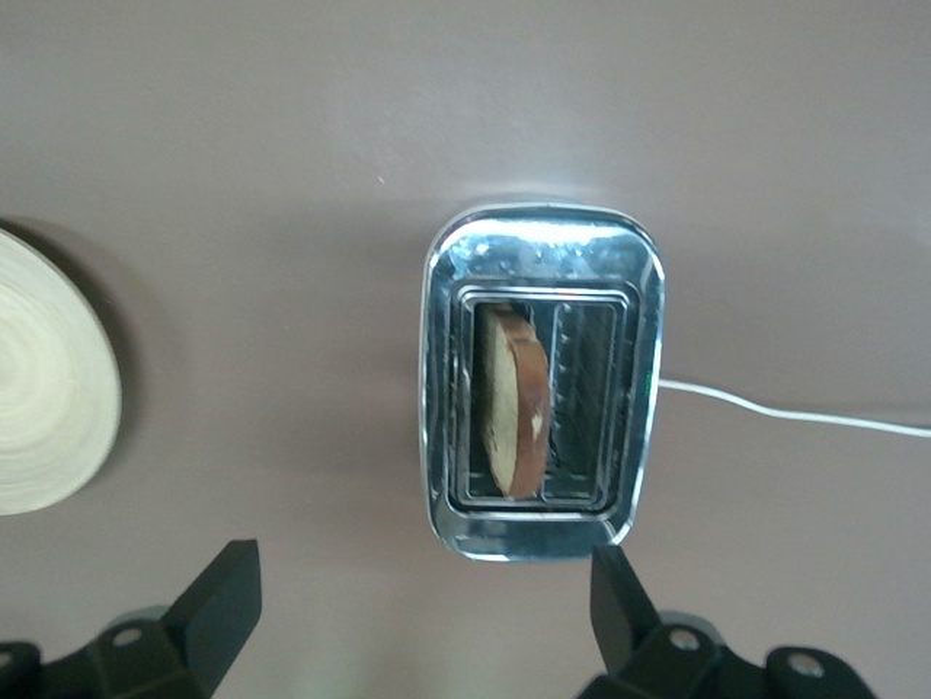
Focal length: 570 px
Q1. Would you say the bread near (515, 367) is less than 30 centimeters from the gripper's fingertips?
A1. Yes

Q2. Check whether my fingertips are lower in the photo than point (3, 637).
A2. No

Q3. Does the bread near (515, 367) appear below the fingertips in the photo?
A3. No

